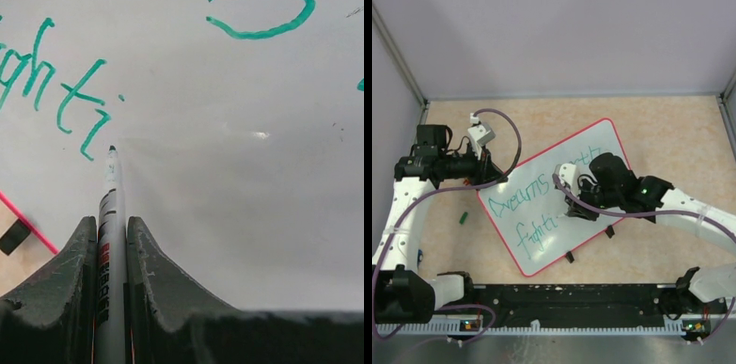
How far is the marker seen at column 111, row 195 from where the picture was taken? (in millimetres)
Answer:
It's about 147 mm away.
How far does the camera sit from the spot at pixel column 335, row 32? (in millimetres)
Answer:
Estimated at 140 mm.
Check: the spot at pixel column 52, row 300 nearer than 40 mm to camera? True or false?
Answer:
False.
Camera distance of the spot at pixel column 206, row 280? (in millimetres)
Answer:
The depth is 222 mm.
